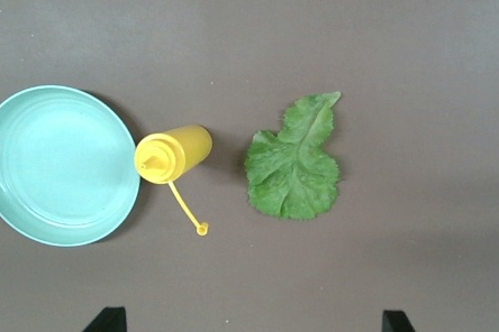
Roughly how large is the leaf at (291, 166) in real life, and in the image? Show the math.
Physical size: about 14.2 cm
Endpoints: (291, 218), (293, 103)
Size in the image = sqrt((293 - 291)^2 + (218 - 103)^2) = 115 px
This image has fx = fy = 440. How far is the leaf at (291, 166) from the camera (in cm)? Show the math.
Depth = focal length * physical size / size in the image = 440 * 14.2 / 115 = 54.3 cm
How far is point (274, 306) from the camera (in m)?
0.575
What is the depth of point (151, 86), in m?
0.528
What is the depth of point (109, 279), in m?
0.573
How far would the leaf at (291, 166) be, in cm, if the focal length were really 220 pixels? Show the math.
Depth = focal length * physical size / size in the image = 220 * 14.2 / 115 = 27.2 cm
